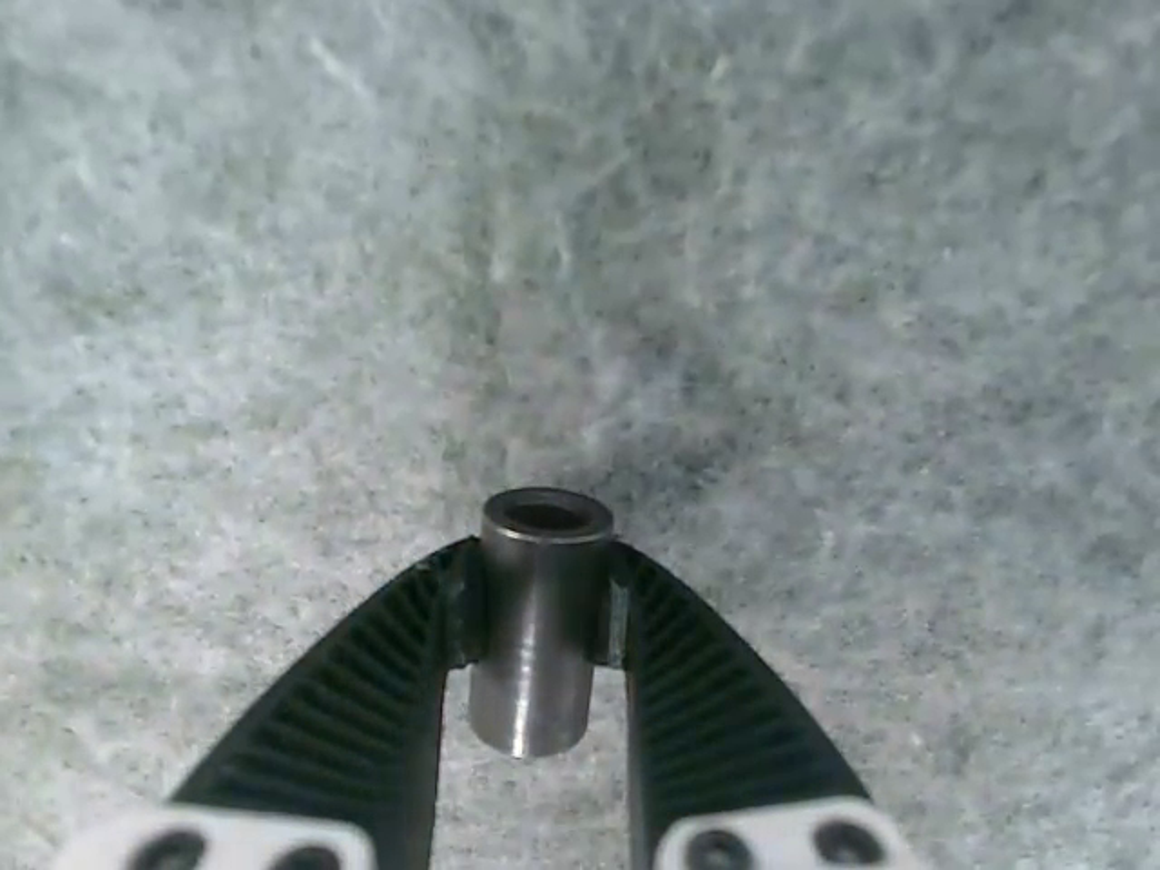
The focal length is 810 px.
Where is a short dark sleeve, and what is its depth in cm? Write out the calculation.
Location: (535, 680)
Edge pixels: (536, 756), (562, 489)
Size in the image = √((562 - 536)² + (756 - 489)²) = 268 px
Actual size ≈ 4.0 cm
Distance from the camera = focal length · actual size / size in the image = 810 · 4.0 / 268 = 12.1 cm
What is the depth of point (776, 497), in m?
0.133
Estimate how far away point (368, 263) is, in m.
0.119
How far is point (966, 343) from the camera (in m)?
0.122
